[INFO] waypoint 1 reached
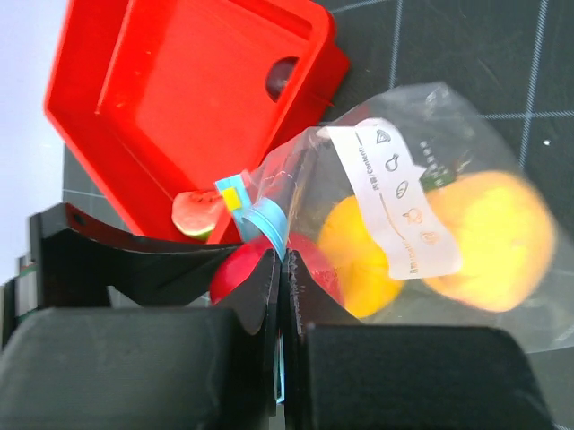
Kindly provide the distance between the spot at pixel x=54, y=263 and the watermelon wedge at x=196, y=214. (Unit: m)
0.250 m
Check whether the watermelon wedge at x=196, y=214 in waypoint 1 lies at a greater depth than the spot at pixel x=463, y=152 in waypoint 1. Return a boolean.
true
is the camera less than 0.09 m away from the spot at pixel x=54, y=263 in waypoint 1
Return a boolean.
false
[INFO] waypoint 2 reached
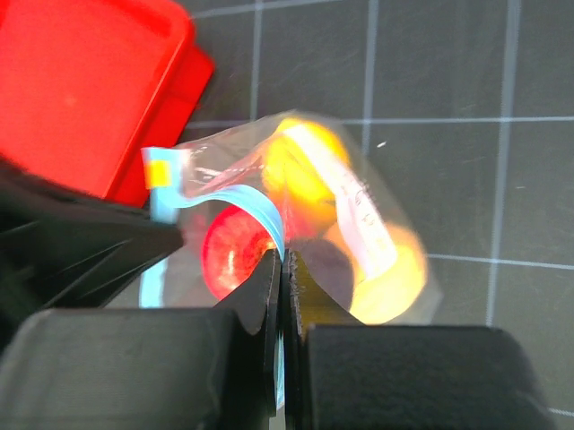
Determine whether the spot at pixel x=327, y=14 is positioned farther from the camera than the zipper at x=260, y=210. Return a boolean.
true
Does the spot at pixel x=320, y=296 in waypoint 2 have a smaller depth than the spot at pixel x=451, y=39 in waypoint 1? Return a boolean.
true
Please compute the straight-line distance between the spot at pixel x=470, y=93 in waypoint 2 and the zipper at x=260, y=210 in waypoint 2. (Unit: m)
0.216 m
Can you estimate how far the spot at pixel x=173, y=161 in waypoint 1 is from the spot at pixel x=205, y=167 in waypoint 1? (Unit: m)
0.066 m
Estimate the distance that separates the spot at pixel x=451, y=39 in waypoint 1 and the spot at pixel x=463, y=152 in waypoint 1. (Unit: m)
0.093 m
